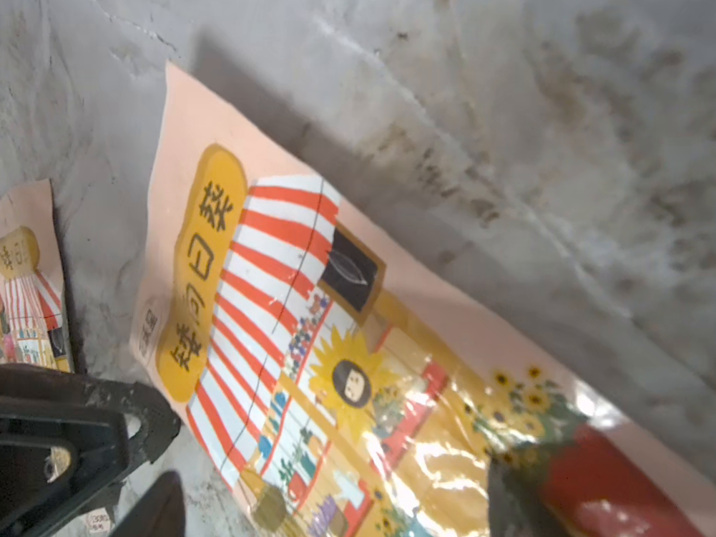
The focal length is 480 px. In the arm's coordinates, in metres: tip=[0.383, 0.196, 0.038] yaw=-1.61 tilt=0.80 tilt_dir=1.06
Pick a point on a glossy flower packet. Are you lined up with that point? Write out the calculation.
Glossy flower packet: pixel (350, 386)
Where the gripper would land if lowered straight down: (397, 452)
Error right in the picture ≈ -0.013 m
Error up in the picture ≈ 0.010 m
Picture right, in the arm's axes = (cos(yaw), sin(yaw)) = (cos(-1.61), sin(-1.61)) = (-0.039, -0.999)
Picture up, in the arm's axes = (-sin(yaw), cos(yaw)) = (0.999, -0.039)
Move = error right * picture right + error up * picture up = -0.013 * (-0.039, -0.999) + 0.010 * (0.999, -0.039) = (0.010, 0.013) m
Goal = tip + move = (0.383, 0.196) + (0.010, 0.013) = (0.393, 0.209) m
Distance to move = sqrt(0.010^2 + 0.013^2) = 0.016 m
Lined up (within 0.02 m)? 0.016 < 0.02, so yes
